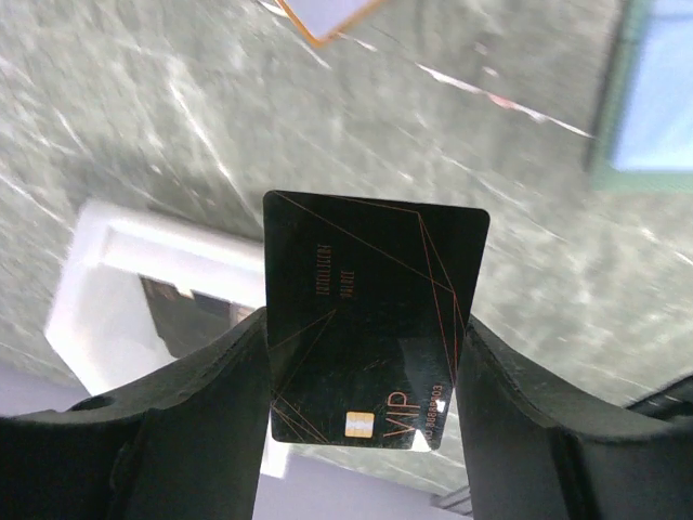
Prompt: The surface at (435, 265) — depth? [centimeters]
Response: approximately 11.6cm

Prompt: If you stretched a string from the surface at (316, 377) straight to the surface at (544, 353), how long would it be? [centimeters]
Response: approximately 19.8cm

Prompt: Depth to the surface at (28, 206), please. [centimeters]
Response: approximately 29.6cm

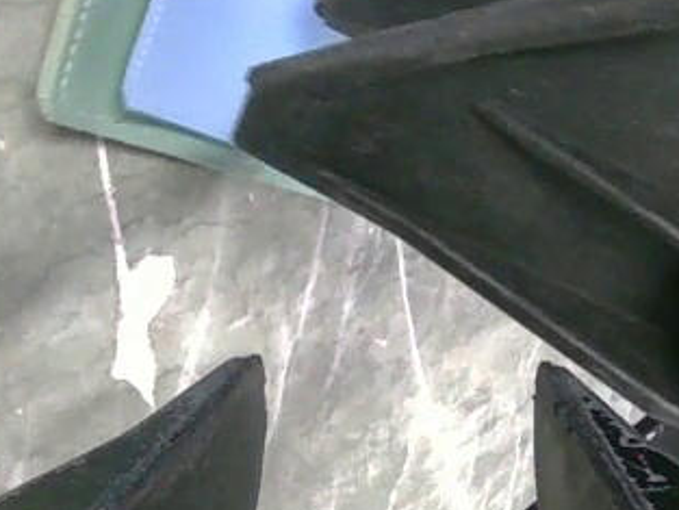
Prompt: The surface at (85, 255) — depth? [centimeters]
Response: approximately 19.5cm

Prompt: If you stretched a string from the surface at (539, 137) straight to the surface at (85, 255), how long would it be? [centimeters]
Response: approximately 10.5cm

Prompt: Depth to the surface at (233, 198), please. [centimeters]
Response: approximately 21.6cm

